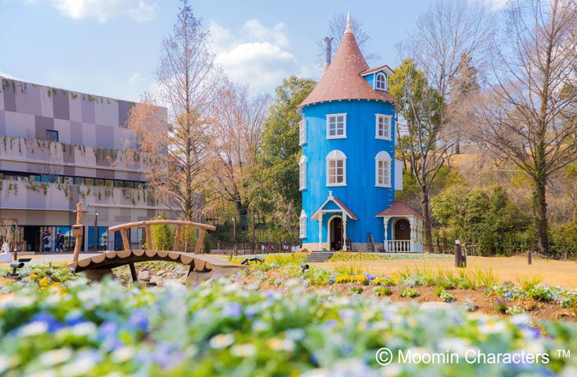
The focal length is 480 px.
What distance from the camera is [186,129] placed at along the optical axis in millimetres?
23703

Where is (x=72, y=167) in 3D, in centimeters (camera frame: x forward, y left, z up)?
(3462, 1560, 150)

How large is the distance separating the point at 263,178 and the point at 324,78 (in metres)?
8.50

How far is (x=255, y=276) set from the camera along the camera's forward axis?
12.2m

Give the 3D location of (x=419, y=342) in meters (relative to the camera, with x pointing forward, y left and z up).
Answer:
(2.66, -0.73, -0.86)

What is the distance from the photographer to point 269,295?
3537mm

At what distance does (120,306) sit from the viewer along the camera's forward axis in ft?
9.95

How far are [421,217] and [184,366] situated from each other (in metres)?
26.1

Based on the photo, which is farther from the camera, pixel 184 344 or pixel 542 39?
pixel 542 39

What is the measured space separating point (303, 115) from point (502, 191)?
39.4 ft

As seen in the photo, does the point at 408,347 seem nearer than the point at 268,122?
Yes

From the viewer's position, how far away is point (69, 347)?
248 cm

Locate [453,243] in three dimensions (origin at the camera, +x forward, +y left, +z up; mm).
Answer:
(27828, -9571, -3168)

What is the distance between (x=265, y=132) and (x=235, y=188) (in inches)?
188

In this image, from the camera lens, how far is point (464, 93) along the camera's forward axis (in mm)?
30625

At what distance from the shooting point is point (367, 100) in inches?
1042

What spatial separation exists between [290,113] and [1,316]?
33.0 meters

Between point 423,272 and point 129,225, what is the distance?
7.90 metres

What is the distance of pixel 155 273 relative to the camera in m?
17.6

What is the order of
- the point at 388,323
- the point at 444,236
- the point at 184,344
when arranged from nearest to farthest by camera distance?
the point at 184,344 → the point at 388,323 → the point at 444,236

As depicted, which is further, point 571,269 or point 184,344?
point 571,269

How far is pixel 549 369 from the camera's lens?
8.13ft

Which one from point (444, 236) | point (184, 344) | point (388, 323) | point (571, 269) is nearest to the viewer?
point (184, 344)
